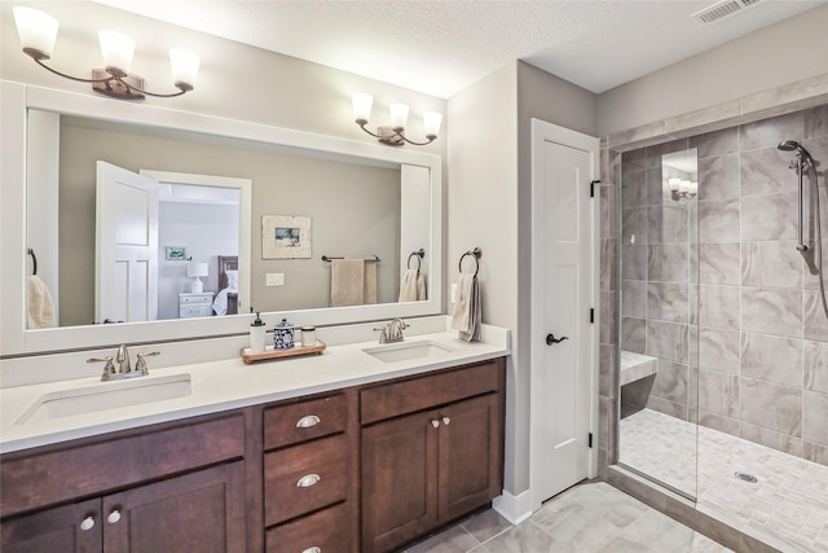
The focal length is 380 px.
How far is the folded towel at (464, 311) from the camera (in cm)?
220.9
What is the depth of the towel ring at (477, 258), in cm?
229.5
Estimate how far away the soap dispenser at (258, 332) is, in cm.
183.0
